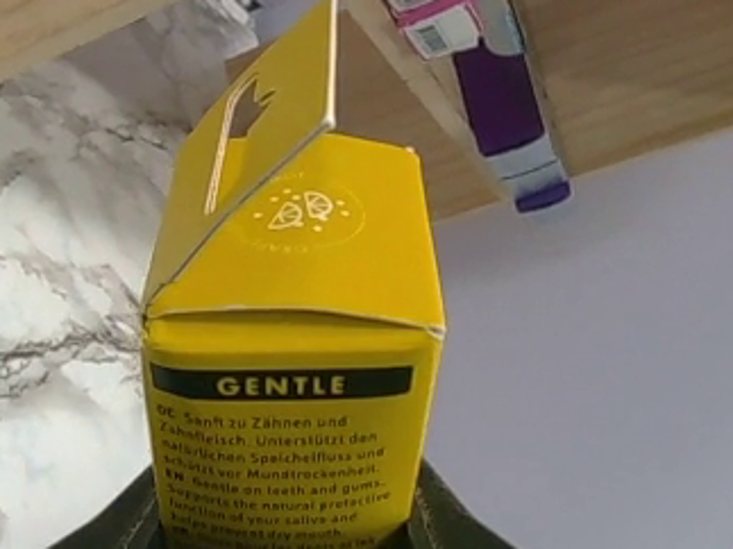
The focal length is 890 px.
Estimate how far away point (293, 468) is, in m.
0.108
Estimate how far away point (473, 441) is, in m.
0.797
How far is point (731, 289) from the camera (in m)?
0.736
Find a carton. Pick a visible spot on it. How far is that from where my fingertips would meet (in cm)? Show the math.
Where the fingertips would meet: pixel (301, 472), depth ≈ 14.9 cm
Carton: pixel (291, 305), depth ≈ 9.9 cm
Forward = object depth - fingertip depth = 9.9 - 14.9 = -5.0 cm
Right of the fingertips ≈ 0.1 cm
Down from the fingertips ≈ -2.5 cm
Total distance = sqrt(forward^2 + right^2 + down^2) = sqrt((-5.0)^2 + 0.1^2 + (-2.5)^2) = 5.6 cm
